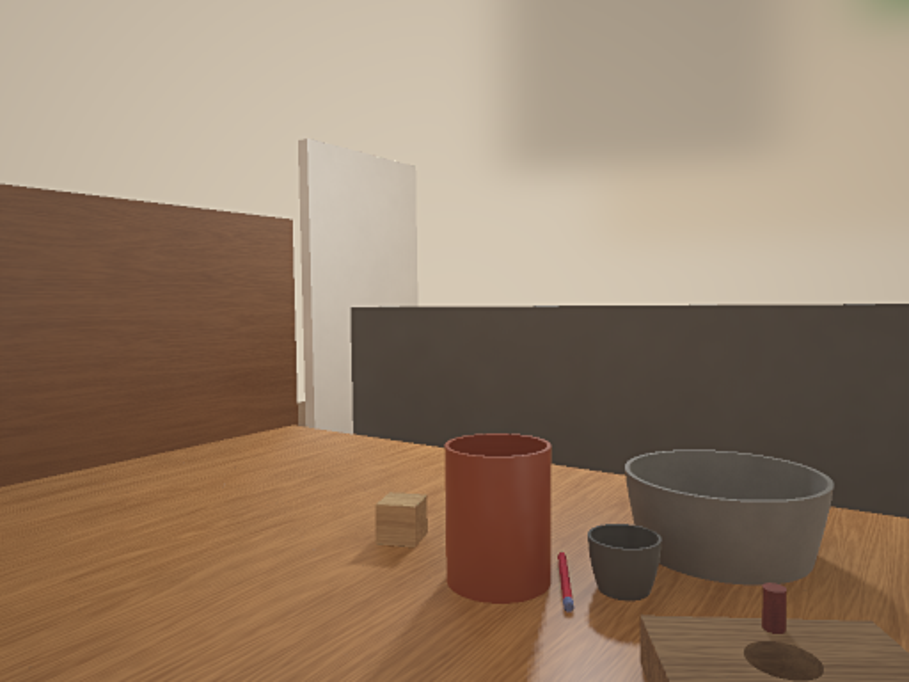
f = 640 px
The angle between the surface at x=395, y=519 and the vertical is 0°.
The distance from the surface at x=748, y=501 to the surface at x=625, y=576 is 11 cm.
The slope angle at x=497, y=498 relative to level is 90°.
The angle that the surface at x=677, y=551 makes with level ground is 78°.
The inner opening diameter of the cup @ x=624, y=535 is 5 cm.
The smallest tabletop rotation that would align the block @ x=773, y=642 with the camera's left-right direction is 4°.
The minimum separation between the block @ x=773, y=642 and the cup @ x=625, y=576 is 8 cm.
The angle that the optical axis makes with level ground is 4°.
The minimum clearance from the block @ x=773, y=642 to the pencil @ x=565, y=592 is 7 cm.
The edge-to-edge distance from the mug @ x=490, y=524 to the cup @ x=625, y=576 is 3 cm.
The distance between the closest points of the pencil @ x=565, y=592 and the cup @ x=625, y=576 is 2 cm.
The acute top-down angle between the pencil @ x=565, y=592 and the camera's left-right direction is 84°.
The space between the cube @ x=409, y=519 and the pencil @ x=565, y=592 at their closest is 13 cm.
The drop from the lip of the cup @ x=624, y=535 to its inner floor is 3 cm.
